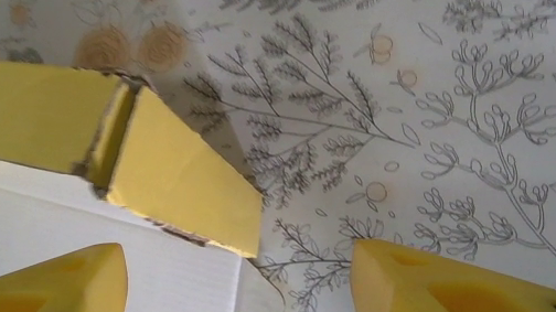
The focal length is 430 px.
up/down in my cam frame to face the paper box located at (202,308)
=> Down
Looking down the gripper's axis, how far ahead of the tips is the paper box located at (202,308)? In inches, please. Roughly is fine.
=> 3 inches
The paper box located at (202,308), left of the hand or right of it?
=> Left
